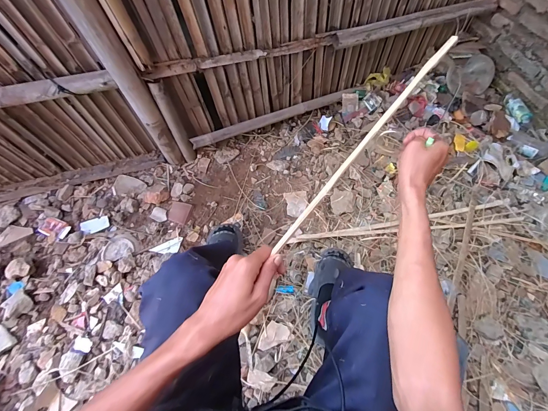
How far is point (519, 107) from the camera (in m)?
1.213
